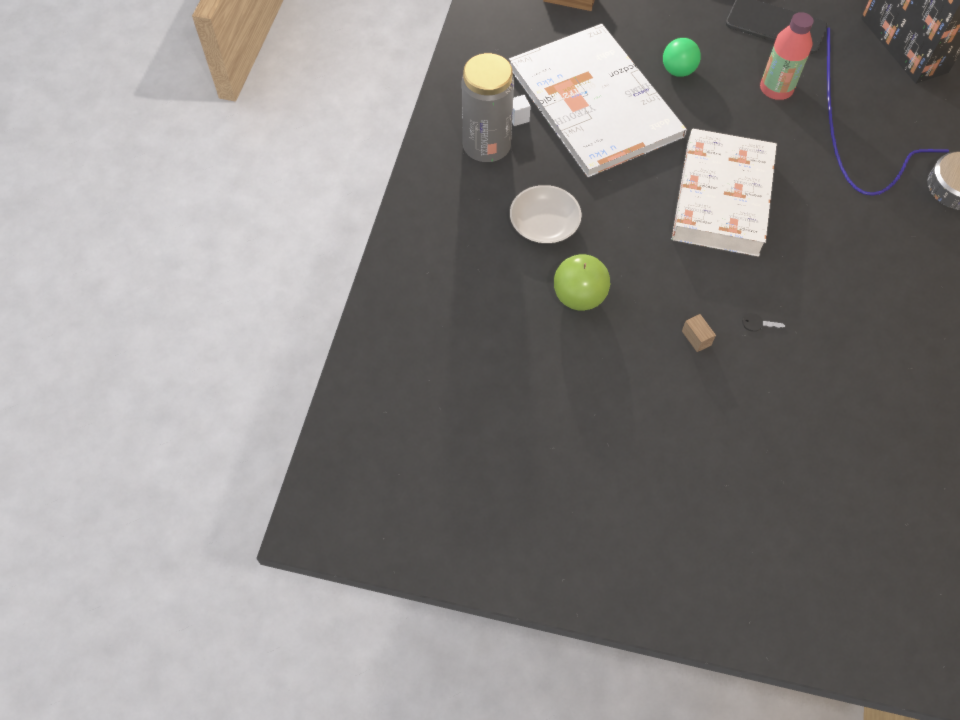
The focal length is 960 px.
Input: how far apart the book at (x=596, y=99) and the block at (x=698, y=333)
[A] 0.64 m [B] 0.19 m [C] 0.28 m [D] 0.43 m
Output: [D]
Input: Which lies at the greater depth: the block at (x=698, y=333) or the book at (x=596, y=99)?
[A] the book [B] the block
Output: [A]
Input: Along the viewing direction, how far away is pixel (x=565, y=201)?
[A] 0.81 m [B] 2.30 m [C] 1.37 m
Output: [C]
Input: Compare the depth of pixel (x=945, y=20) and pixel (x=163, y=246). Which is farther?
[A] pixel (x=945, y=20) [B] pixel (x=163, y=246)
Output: [B]
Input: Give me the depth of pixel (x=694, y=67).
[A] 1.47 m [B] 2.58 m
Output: [A]
